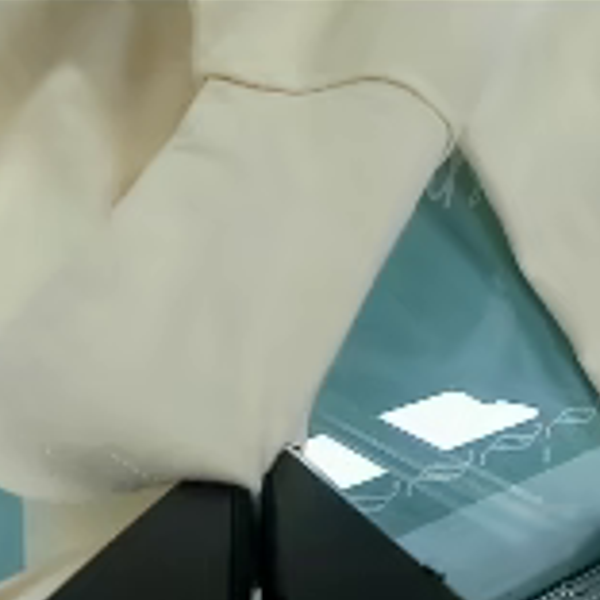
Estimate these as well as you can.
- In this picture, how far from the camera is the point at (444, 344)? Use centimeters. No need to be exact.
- 32 cm
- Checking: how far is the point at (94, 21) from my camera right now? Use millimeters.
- 223 mm
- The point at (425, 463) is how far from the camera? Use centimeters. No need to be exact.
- 33 cm
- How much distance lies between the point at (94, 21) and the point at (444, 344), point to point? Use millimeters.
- 164 mm
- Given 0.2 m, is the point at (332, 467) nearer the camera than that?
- No
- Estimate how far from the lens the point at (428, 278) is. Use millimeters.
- 314 mm
